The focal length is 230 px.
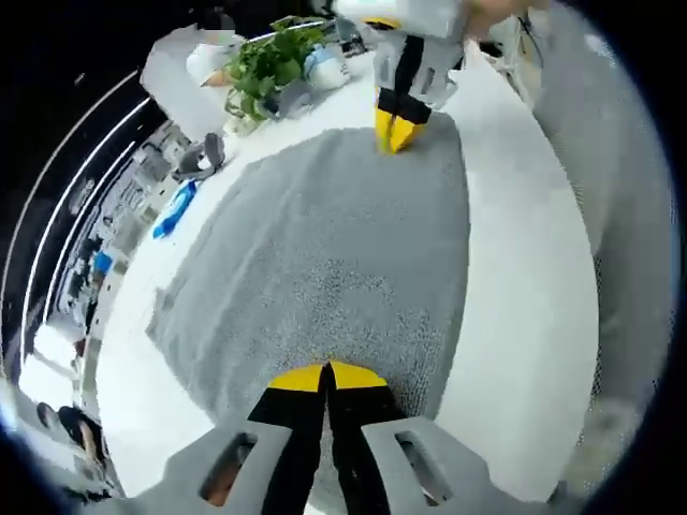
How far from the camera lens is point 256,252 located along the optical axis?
0.689 feet

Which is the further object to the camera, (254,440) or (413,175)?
(413,175)

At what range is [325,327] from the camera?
13.4 centimetres

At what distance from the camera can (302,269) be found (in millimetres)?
169

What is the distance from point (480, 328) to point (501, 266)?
0.127 feet

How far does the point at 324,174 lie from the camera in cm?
23.0

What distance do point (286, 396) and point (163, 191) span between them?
2.887 metres

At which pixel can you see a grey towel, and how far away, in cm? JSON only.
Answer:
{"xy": [333, 246], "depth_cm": 16.8}

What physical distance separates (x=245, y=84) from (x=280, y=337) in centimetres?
66.2

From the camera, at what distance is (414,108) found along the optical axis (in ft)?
0.500

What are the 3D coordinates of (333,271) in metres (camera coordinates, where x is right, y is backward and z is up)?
(-0.001, -0.155, -0.007)

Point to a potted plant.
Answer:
[268,63]

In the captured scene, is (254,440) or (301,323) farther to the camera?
(301,323)

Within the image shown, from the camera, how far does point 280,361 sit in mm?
134

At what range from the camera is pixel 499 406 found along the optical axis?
2.70 inches

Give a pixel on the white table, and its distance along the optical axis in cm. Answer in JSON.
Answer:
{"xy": [526, 300], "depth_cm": 8.7}

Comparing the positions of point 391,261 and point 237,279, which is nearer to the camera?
point 391,261

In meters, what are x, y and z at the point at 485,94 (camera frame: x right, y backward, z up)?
(0.225, -0.210, 0.248)

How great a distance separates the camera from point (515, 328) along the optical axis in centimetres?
8.4

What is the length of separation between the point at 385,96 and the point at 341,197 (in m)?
0.109
